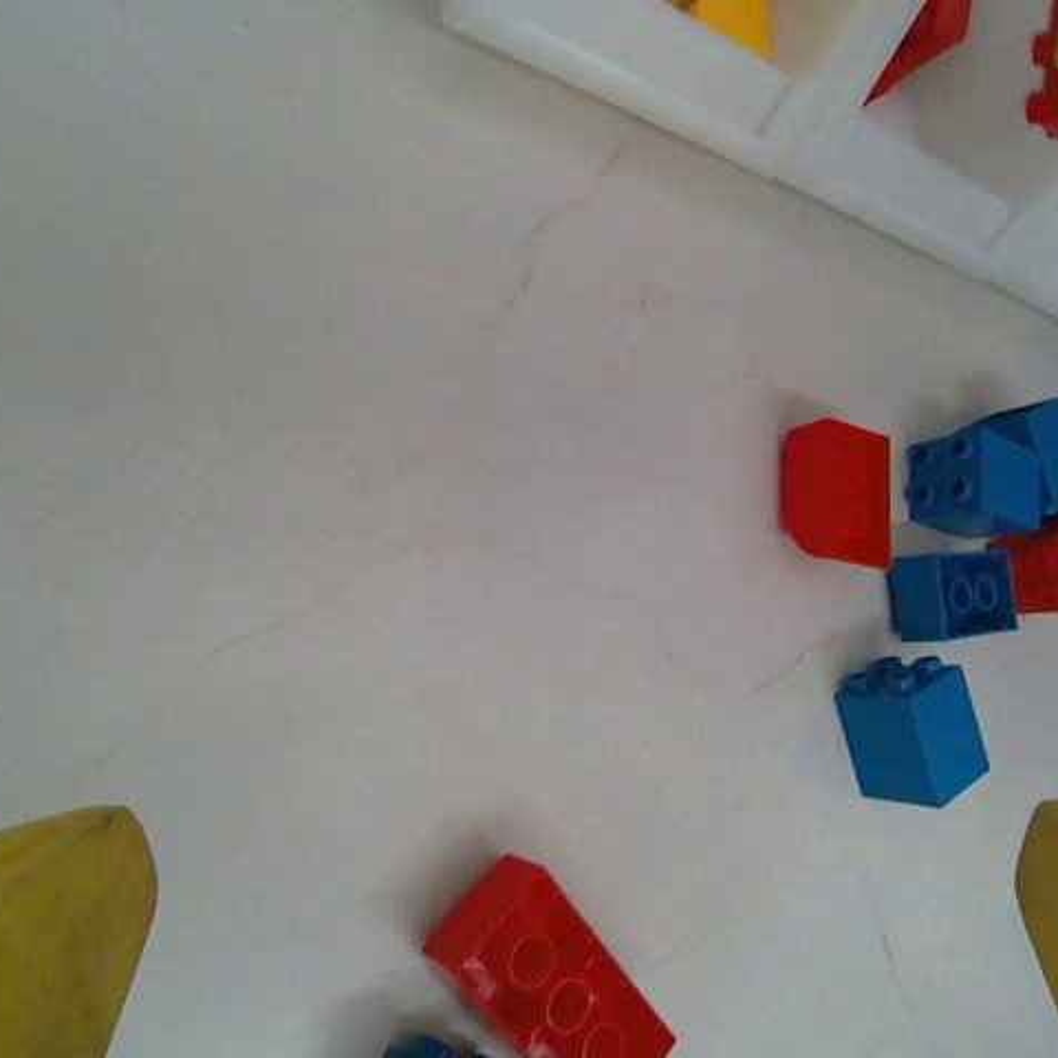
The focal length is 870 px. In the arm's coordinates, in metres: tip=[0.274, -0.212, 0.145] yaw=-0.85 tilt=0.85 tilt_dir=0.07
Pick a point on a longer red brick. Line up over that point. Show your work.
Longer red brick: at (547, 995)
Where the gripper would land: (263, 772)
Error right in the image ≈ 0.064 m
Error up in the image ≈ -0.053 m
Image right, in the arm's axes = (cos(yaw), sin(yaw)) = (cos(-0.85), sin(-0.85)) = (0.660, -0.751)
Image up, in the arm's axes = (-sin(yaw), cos(yaw)) = (0.751, 0.660)
Move = error right · image right + error up · image up = 0.064 · (0.660, -0.751) + (-0.053) · (0.751, 0.660) = (0.002, -0.083) m
Goal = tip + move = (0.274, -0.212) + (0.002, -0.083) = (0.276, -0.295) m
Length of the move = √(0.002² + (-0.083)²) = 0.083 m
Lined up to begin with (within 0.02 m)? 0.083 ≥ 0.02, so no
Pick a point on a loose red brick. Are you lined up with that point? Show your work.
Loose red brick: at (836, 492)
Where the gripper would land: (263, 772)
Error right in the image ≈ 0.171 m
Error up in the image ≈ 0.080 m
Image right, in the arm's axes = (cos(yaw), sin(yaw)) = (cos(-0.85), sin(-0.85)) = (0.660, -0.751)
Image up, in the arm's axes = (-sin(yaw), cos(yaw)) = (0.751, 0.660)
Move = error right · image right + error up · image up = 0.171 · (0.660, -0.751) + 0.080 · (0.751, 0.660) = (0.173, -0.076) m
Goal = tip + move = (0.274, -0.212) + (0.173, -0.076) = (0.447, -0.288) m
Length of the move = √(0.173² + (-0.076)²) = 0.189 m
Lined up (within 0.02 m)? 0.189 ≥ 0.02, so no
